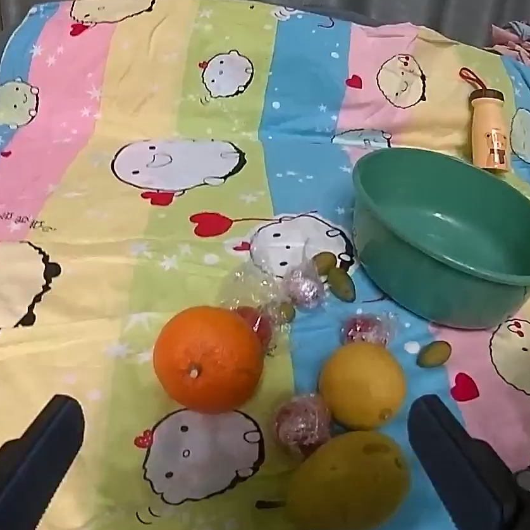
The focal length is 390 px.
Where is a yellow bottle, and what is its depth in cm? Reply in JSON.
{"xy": [490, 131], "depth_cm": 50.5}
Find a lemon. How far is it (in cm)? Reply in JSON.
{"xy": [362, 384], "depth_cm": 20.6}
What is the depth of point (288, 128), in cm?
56.3
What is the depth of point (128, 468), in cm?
20.0
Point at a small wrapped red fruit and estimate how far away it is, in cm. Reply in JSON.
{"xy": [303, 422], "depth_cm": 20.7}
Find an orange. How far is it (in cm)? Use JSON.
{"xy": [209, 358], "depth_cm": 20.9}
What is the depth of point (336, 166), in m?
0.487
